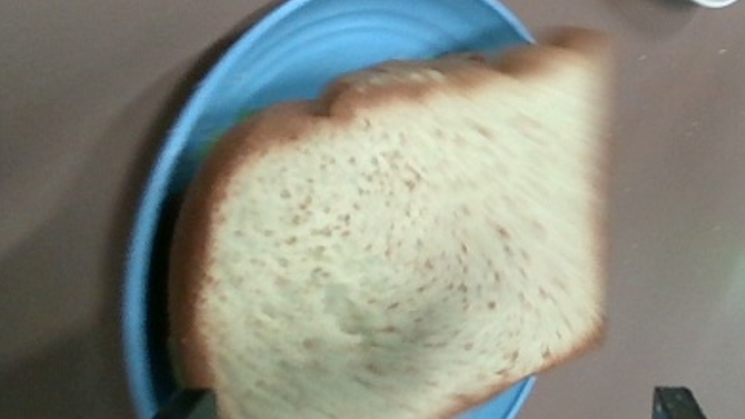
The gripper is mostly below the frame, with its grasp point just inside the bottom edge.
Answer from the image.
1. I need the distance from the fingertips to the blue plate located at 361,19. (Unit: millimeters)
143 mm
